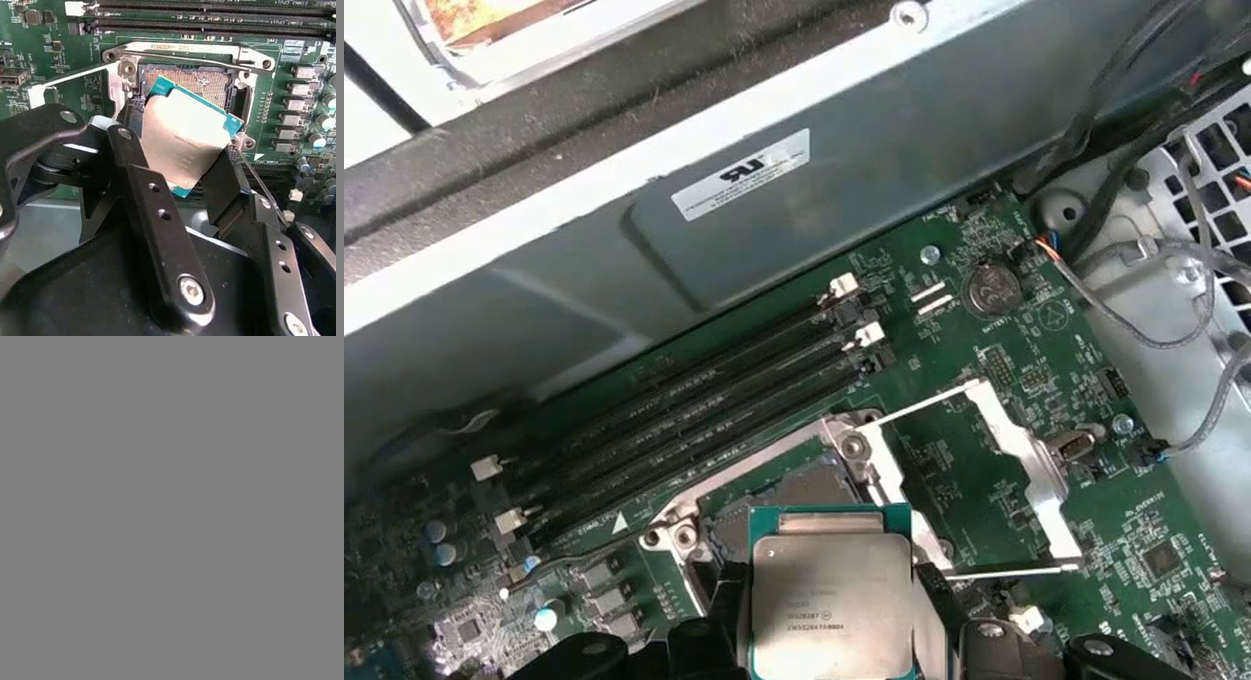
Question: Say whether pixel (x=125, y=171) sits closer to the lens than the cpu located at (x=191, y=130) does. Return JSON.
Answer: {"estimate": true}

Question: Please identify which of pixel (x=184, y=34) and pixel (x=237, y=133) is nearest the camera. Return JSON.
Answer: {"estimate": "pixel (x=184, y=34)"}

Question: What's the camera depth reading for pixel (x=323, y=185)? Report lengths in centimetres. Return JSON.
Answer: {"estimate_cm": 23.9}

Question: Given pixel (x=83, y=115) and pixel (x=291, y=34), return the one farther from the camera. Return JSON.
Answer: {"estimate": "pixel (x=83, y=115)"}

